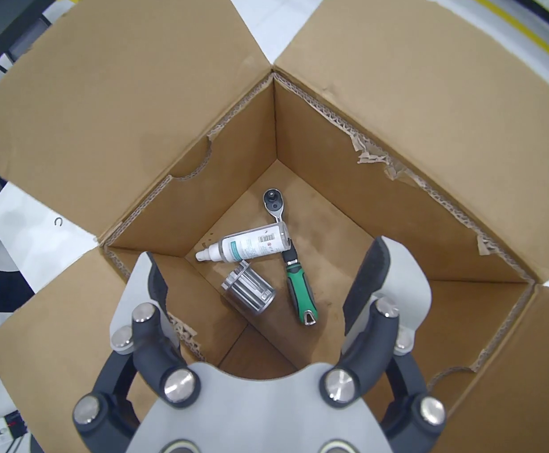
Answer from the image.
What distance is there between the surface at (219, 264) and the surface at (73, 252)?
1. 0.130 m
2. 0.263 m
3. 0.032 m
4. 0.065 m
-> 2
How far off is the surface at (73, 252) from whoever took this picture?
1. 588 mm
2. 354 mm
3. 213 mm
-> 2
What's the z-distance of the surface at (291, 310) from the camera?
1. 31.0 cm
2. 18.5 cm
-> 1
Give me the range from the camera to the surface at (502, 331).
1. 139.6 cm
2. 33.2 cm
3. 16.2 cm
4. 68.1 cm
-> 3
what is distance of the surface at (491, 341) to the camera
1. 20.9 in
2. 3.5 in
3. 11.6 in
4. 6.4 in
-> 4
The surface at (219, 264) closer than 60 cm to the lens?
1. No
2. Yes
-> 2
